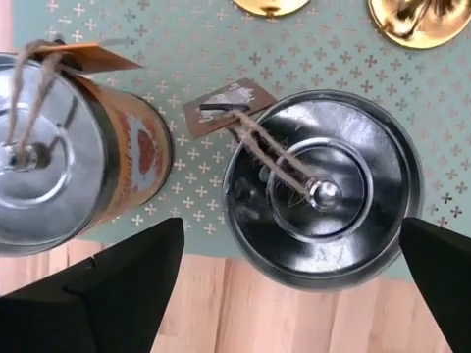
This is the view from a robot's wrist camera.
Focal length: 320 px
The axial distance from the jaws to the gold holder @ column 419, row 24 is 11cm.
In the wrist camera image, the vertical offset of the gold holder @ column 419, row 24 from the gripper's pointing line is 8cm up.
The left/right gap between the gripper fingers and the gold holder @ column 419, row 24 measures 8cm to the right.
